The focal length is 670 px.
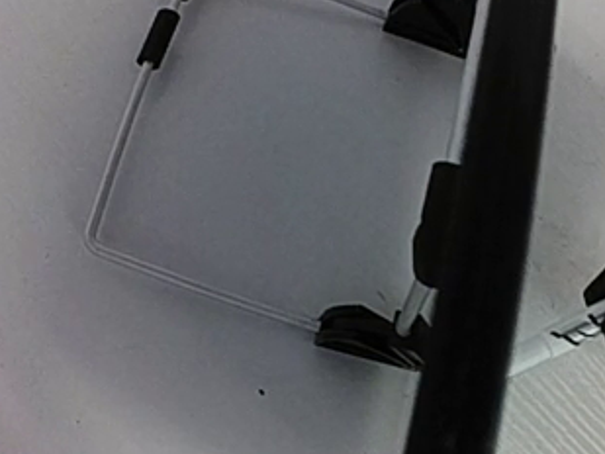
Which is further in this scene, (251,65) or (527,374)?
(251,65)

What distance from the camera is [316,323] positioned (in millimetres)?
265

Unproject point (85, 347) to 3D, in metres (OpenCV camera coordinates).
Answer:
(-0.085, 0.046, 0.249)

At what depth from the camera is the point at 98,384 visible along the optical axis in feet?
0.805

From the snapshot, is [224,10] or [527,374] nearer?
[527,374]

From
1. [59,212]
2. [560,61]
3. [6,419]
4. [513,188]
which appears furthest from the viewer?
[560,61]

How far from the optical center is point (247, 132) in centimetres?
28.9

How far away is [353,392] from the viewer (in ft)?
0.846

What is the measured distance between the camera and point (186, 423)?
0.245 m

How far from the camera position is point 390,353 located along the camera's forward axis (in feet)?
0.846

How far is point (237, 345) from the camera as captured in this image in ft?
0.847

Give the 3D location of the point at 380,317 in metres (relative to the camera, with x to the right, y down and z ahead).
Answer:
(0.031, 0.036, 0.261)

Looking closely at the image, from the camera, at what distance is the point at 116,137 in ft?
0.917

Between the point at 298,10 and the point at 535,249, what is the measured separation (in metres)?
0.162

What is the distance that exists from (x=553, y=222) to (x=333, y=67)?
4.99 inches

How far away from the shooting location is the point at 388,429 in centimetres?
25.5

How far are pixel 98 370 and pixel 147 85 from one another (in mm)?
126

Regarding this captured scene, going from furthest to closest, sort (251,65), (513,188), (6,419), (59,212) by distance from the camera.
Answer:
(251,65)
(59,212)
(6,419)
(513,188)

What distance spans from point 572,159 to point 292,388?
0.582 feet

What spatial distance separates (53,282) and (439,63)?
8.10 inches

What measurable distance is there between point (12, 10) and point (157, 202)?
126mm

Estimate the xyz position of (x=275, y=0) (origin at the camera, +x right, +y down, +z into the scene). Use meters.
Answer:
(-0.016, -0.111, 0.316)

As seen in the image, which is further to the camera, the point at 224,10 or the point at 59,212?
the point at 224,10
